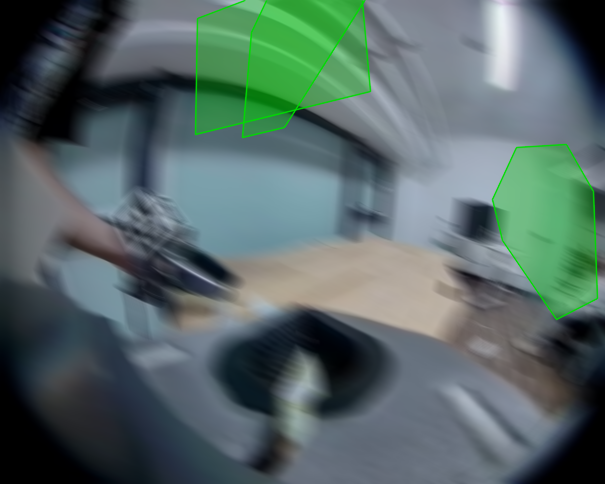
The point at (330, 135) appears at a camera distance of 1.259m.
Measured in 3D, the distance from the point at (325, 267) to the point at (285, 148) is 0.972m.
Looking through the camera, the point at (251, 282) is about 0.421m away.
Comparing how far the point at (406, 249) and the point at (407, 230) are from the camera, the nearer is the point at (406, 249).
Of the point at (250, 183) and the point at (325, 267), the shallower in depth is the point at (325, 267).
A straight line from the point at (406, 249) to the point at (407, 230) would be 2.318m long.
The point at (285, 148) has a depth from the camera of 1.019m.
